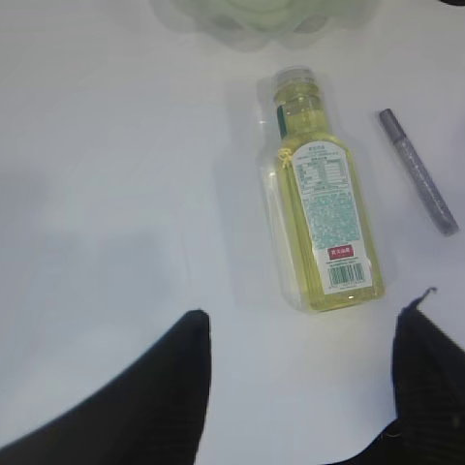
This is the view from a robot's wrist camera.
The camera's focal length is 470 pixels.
If this image were projected onto a see-through screen, is the barcode on the right or left for viewers behind the screen?
Left
Taking min over x of the image's centre point and the barcode, which would be picked, the centre or the object?
The centre
